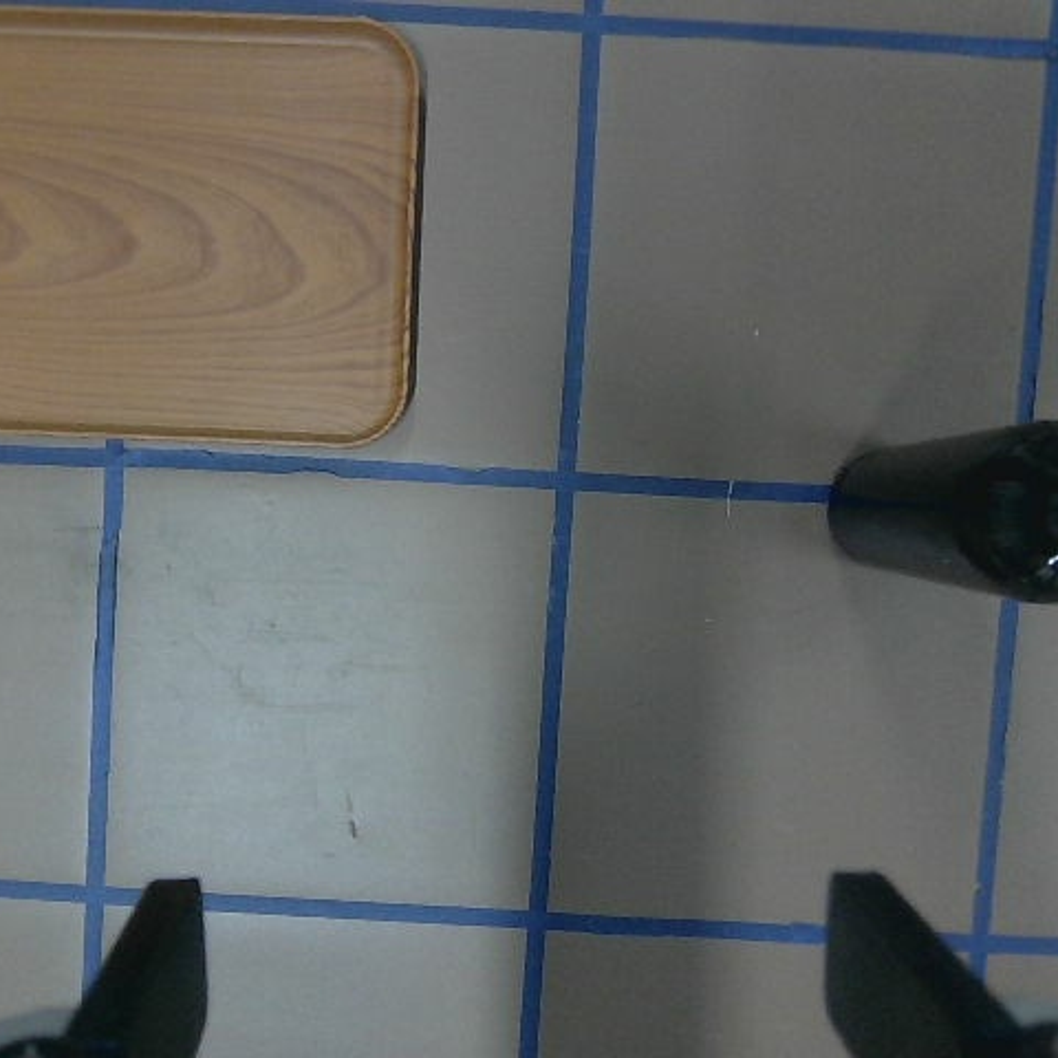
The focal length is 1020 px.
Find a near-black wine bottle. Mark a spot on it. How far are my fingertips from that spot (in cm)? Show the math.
Where the fingertips would meet: pixel (508, 898), depth ≈ 16.0 cm
Near-black wine bottle: pixel (1012, 512), depth ≈ 37.9 cm
Ahead = object depth - fingertip depth = 37.9 - 16.0 = 21.9 cm
Right of the fingertips ≈ 20.4 cm
Down from the fingertips ≈ -6.4 cm
Total distance = √(ahead² + right² + down²) = √(21.9² + 20.4² + (-6.4)²) = 30.6 cm
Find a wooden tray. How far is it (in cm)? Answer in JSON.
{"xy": [117, 221], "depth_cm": 53.6}
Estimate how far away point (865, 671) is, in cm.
54.5
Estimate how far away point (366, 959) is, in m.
0.553
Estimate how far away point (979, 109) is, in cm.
53.2
